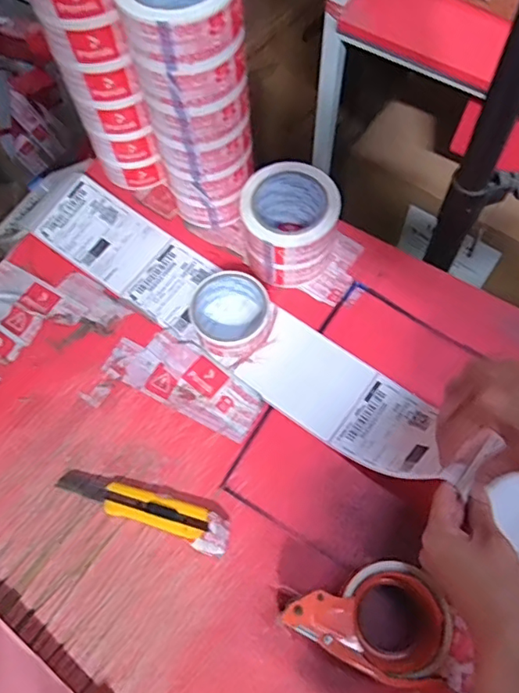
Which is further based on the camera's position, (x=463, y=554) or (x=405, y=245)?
(x=405, y=245)

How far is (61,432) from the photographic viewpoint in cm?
60.1

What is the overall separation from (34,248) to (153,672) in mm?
503

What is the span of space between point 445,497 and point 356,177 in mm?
887

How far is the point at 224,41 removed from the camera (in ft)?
1.52

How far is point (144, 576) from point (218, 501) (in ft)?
0.34

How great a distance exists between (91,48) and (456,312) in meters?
0.47

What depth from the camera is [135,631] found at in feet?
1.72

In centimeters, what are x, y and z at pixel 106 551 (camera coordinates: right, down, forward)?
(-15.5, 20.8, 55.0)

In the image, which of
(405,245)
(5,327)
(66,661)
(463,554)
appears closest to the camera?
(463,554)

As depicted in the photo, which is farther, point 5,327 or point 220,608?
point 5,327

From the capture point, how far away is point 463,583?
42.1 cm

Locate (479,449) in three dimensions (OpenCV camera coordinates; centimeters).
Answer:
(20.6, 9.6, 50.8)

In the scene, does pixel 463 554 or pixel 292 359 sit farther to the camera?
pixel 292 359

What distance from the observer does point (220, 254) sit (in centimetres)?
67.5

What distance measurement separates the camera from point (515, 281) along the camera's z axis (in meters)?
1.13

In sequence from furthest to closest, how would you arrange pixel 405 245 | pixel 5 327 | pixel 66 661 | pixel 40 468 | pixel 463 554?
pixel 405 245, pixel 5 327, pixel 40 468, pixel 66 661, pixel 463 554

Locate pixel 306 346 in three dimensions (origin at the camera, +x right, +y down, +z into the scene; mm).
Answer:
(55, 0, 625)

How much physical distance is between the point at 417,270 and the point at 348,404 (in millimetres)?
192

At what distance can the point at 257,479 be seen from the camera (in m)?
0.57

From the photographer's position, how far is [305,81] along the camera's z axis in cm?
134.6

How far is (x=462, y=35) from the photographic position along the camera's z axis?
800 mm

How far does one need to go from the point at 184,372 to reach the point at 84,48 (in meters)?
0.34
